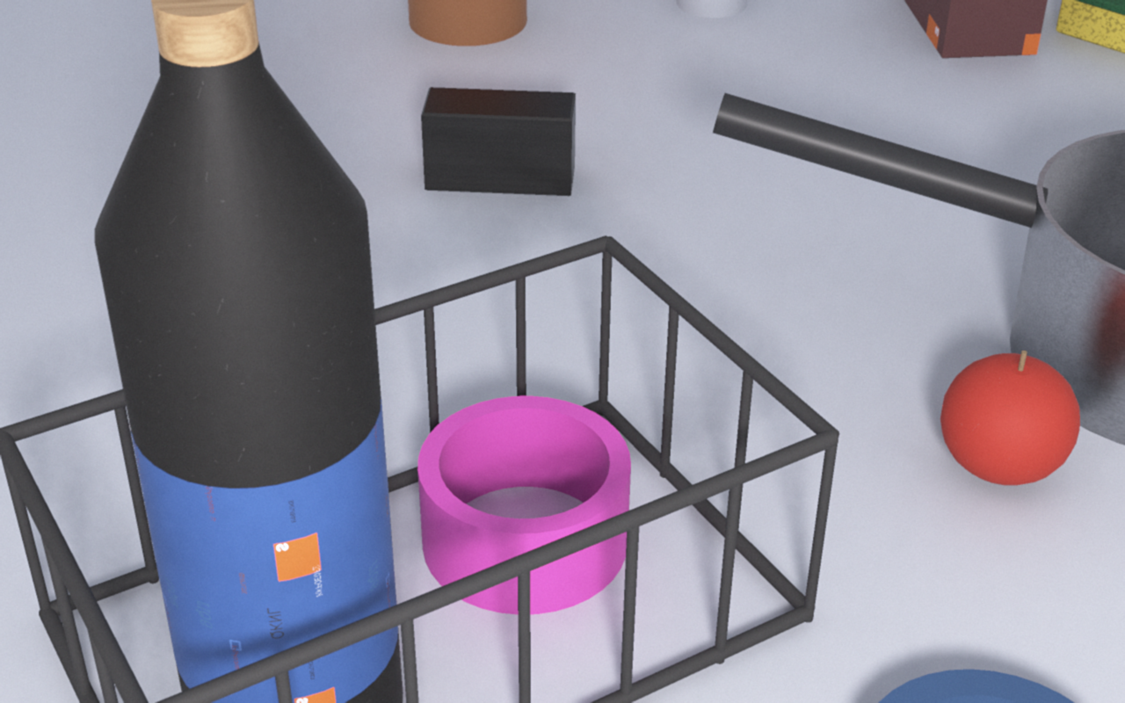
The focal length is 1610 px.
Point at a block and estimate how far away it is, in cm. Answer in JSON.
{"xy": [498, 141], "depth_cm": 97.3}
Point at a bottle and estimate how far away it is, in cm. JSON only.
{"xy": [250, 368], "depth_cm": 50.9}
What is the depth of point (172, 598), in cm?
58.8
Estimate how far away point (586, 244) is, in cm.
75.2
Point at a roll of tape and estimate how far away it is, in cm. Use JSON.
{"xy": [522, 459], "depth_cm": 76.4}
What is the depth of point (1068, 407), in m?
0.748
